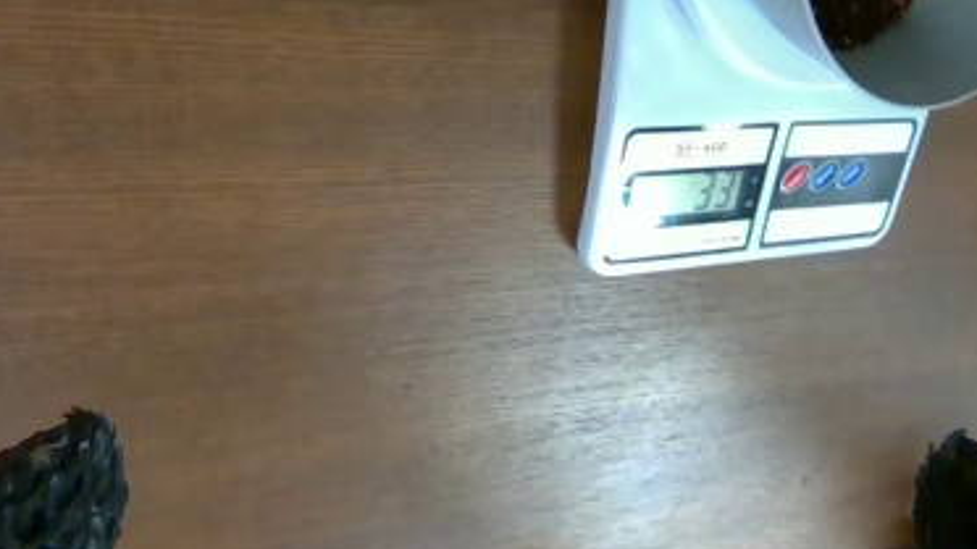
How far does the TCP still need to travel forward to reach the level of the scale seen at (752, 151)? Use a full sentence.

Ignoring sideways offset, the scale seen at (752, 151) is ahead of the fingertips along the gripper's axis by 22.9cm.

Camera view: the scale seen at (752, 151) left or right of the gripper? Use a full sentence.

The side of the gripper that the scale seen at (752, 151) is on is the right.

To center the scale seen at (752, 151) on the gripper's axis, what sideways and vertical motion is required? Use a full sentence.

To center the scale seen at (752, 151) on the tool axis, the gripper moves 8.4cm to the right and 6.4cm down.

